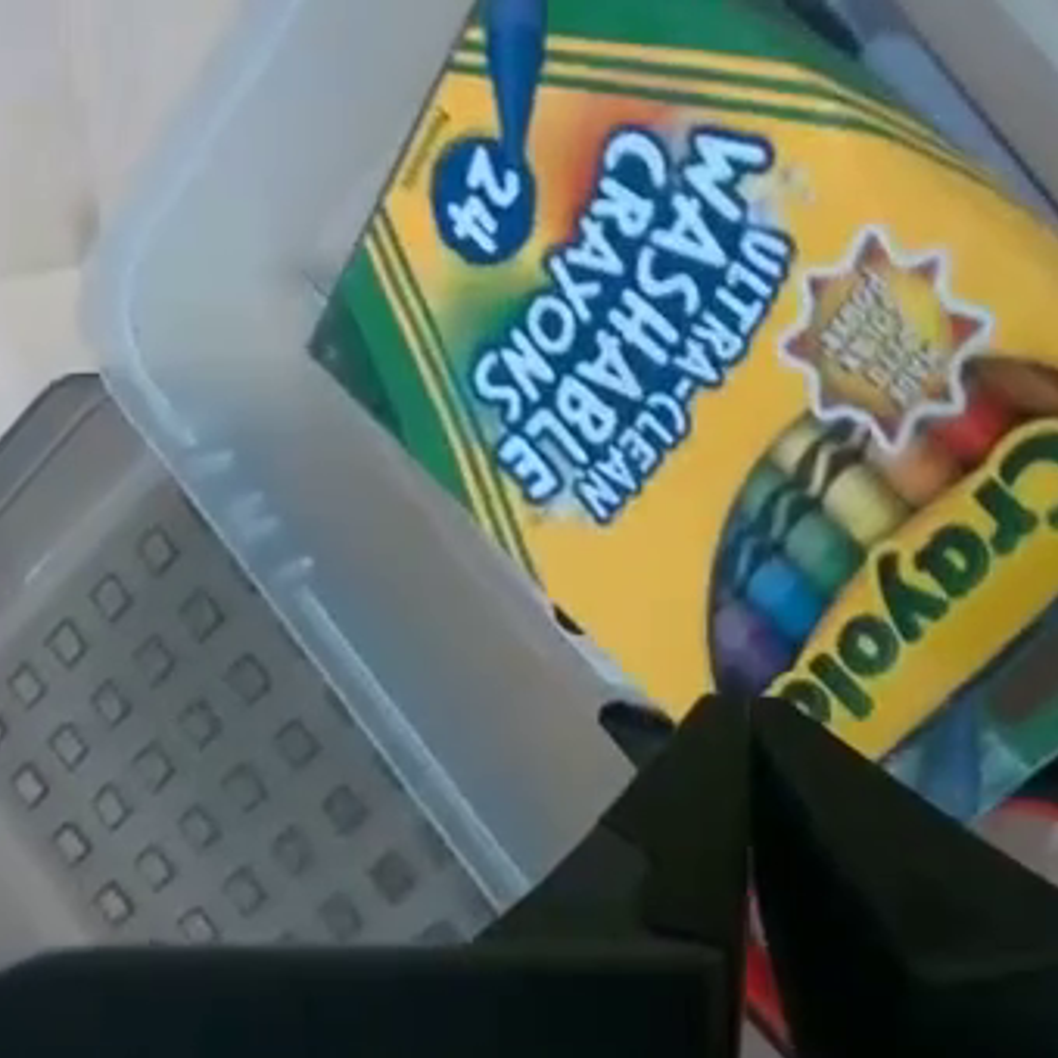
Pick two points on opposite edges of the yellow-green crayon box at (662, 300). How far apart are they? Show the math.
Physical size ≈ 9.5 cm
Opposite edges: (427, 103), (1036, 615)
Apparent size = sqrt((1036 - 427)^2 + (615 - 103)^2) = 796 px
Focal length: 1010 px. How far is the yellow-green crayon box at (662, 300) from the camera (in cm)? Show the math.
Distance = focal length * physical size / apparent size = 1010 * 9.5 / 796 = 12.1 cm
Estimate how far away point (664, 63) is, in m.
0.112
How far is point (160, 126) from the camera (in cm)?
19.3
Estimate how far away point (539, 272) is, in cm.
12.4
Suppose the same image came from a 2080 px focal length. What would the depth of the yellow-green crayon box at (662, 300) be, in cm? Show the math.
Distance = focal length * physical size / apparent size = 2080 * 9.5 / 796 = 24.8 cm
